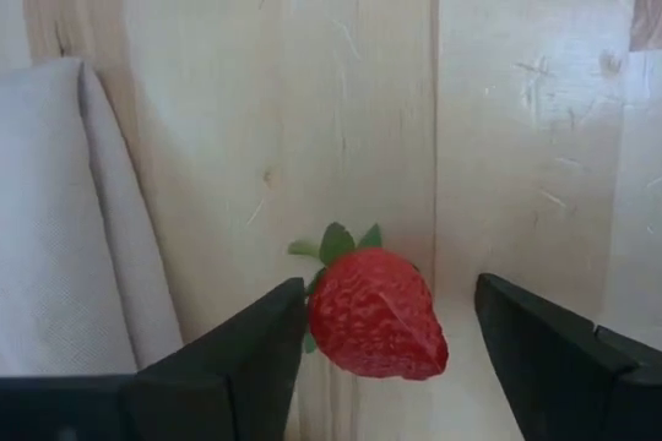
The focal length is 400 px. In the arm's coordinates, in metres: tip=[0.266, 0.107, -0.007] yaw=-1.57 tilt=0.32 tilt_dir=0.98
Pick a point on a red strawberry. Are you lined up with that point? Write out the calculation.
Red strawberry: pixel (372, 314)
Where the gripper would land: (393, 291)
Gap right in the picture ~ -0.002 m
Gap up in the picture ~ 0.001 m
Picture right, in the arm's axes = (cos(yaw), sin(yaw)) = (cos(-1.57), sin(-1.57)) = (0.001, -1.000)
Picture up, in the arm's axes = (-sin(yaw), cos(yaw)) = (1.000, 0.001)
Move = gap right * picture right + gap up * picture up = -0.002 * (0.001, -1.000) + 0.001 * (1.000, 0.001) = (0.001, 0.002) m
New position = tip + move = (0.266, 0.107) + (0.001, 0.002) = (0.267, 0.109) m
Length of the move = sqrt(0.001**2 + 0.002**2) = 0.002 m
Lined up (within 0.02 m)? 0.002 < 0.02, so yes
